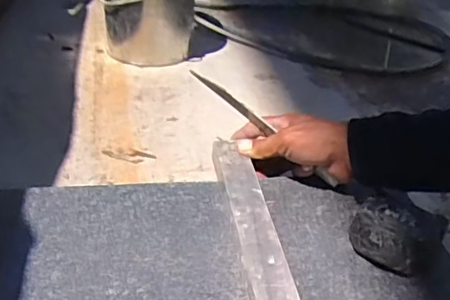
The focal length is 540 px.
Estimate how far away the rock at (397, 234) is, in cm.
53.2
